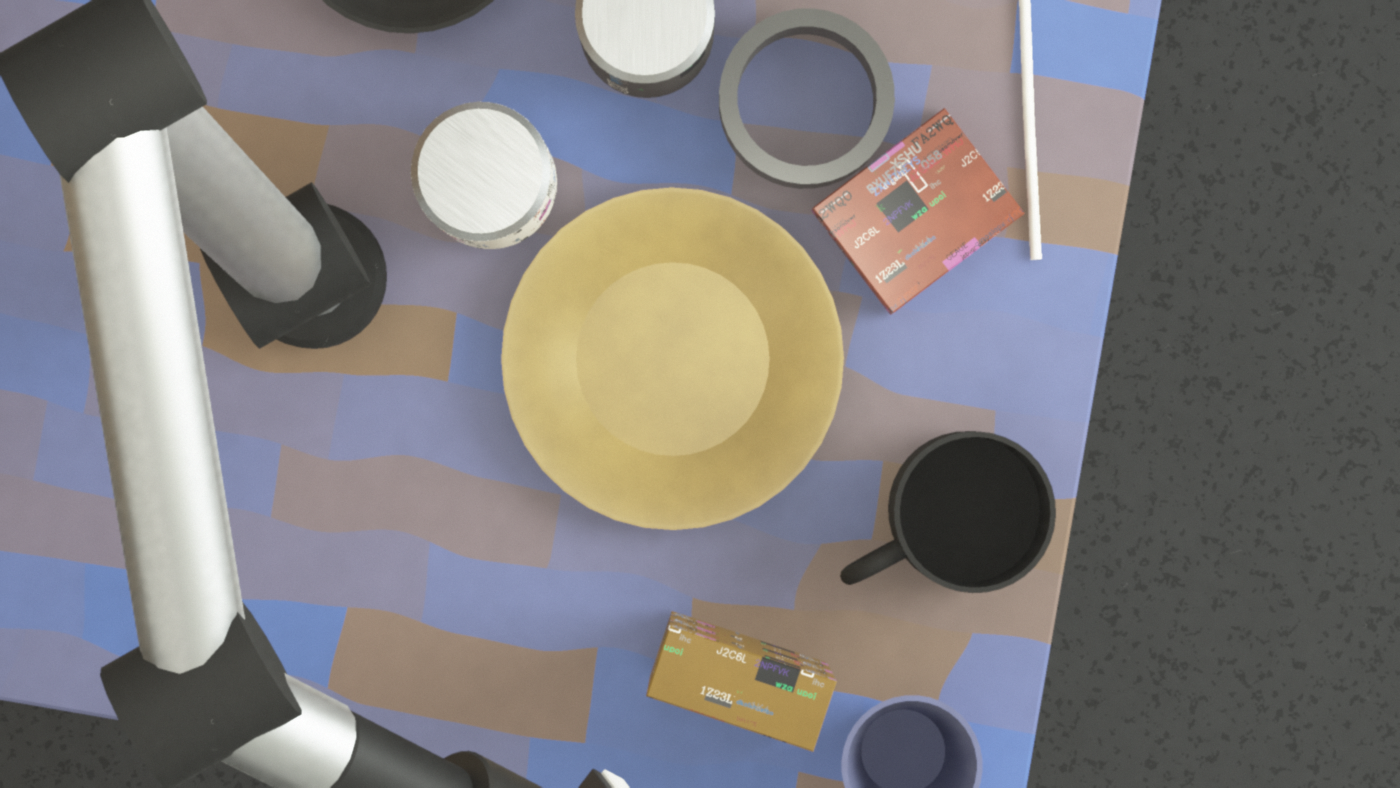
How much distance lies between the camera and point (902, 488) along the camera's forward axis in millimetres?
2281

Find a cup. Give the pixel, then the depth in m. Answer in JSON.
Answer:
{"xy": [912, 747], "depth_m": 2.352}

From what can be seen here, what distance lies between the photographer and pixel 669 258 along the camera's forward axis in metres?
2.352

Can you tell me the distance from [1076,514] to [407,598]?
2.580 ft

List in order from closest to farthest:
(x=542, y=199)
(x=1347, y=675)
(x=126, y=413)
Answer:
(x=126, y=413)
(x=542, y=199)
(x=1347, y=675)

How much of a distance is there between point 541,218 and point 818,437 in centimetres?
19.4

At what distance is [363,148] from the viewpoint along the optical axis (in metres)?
2.358

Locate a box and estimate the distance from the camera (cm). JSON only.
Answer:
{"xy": [917, 211], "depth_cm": 233.0}

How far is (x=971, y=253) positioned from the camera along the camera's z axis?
2330 millimetres

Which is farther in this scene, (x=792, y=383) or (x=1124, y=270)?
(x=1124, y=270)

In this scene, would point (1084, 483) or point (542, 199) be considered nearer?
point (542, 199)

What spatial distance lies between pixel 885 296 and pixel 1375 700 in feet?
2.713

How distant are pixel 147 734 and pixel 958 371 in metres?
0.673

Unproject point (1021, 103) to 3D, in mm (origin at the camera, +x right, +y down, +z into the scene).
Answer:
(178, -161, 2358)

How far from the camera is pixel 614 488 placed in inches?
92.23

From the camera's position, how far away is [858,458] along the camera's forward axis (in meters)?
2.357

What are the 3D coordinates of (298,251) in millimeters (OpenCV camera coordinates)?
(-199, -71, 2104)

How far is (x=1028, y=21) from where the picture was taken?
7.719 ft

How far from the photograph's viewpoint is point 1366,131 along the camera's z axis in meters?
3.016
